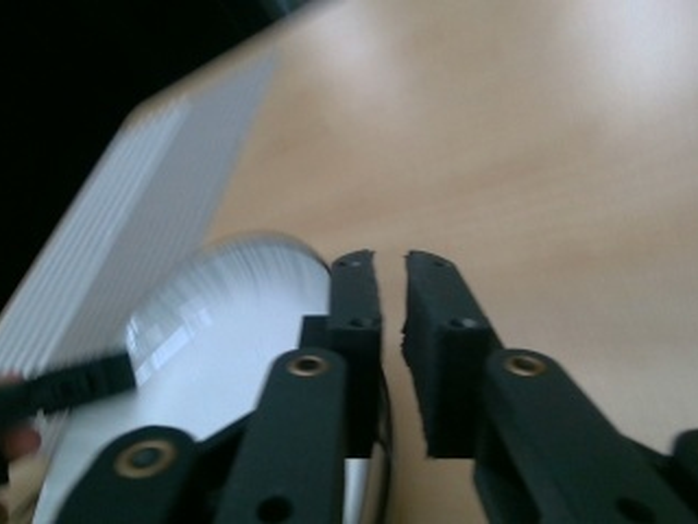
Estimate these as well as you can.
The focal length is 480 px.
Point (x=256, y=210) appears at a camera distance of 36 cm.
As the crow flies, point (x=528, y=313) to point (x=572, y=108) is 12 cm.
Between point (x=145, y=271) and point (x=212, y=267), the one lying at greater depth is point (x=145, y=271).
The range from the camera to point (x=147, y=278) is 38 cm.
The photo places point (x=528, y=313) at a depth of 19 cm.
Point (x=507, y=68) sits 29 cm from the camera.
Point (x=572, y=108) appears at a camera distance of 24 cm.
